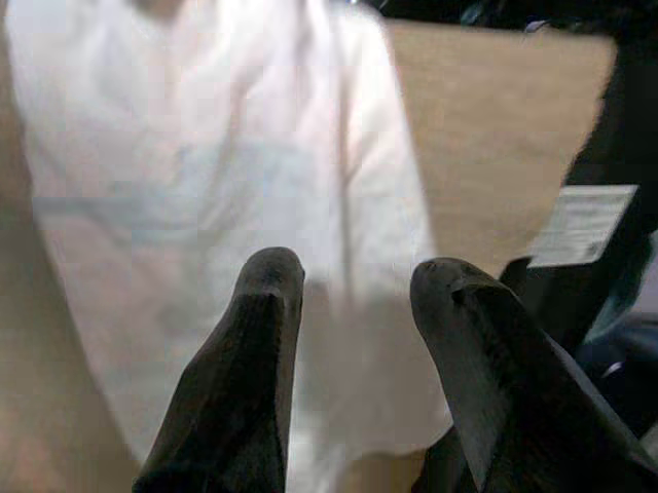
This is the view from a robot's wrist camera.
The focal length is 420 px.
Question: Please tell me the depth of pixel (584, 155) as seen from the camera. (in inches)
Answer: Approximately 6.9 in

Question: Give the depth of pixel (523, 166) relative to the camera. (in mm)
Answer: Approximately 171 mm

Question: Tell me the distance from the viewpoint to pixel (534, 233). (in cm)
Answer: Approximately 18.9 cm

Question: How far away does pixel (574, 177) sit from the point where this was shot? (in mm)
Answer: Approximately 180 mm

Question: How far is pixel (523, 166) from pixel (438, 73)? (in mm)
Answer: Approximately 53 mm

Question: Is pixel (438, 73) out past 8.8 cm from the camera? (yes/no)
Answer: Yes

